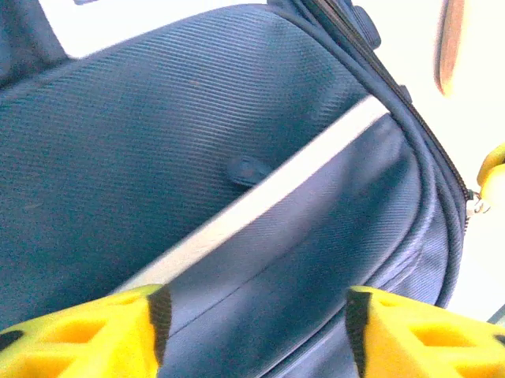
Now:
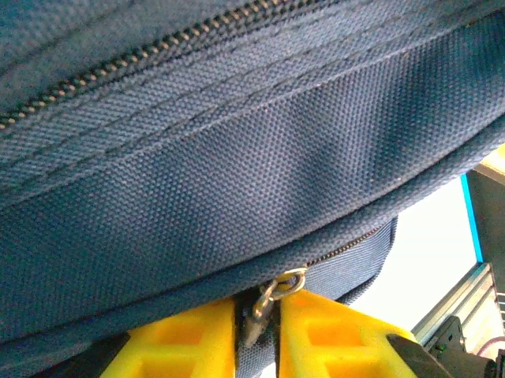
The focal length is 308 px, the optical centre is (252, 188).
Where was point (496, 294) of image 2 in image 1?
out of view
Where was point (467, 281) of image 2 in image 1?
out of view
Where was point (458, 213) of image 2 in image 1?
out of view
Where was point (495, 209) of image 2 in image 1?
out of view
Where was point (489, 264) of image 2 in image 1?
out of view
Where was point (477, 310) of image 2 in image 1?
out of view
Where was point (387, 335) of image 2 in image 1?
on the gripper
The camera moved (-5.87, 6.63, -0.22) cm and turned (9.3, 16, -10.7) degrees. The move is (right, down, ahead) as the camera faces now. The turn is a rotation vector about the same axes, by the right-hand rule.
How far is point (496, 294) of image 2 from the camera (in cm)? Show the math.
Match in image 1: out of view, so can't triangulate
Estimated depth ≈ 60.8 cm
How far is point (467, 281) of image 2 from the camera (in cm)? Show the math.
Match in image 1: out of view, so can't triangulate
Estimated depth ≈ 52.8 cm
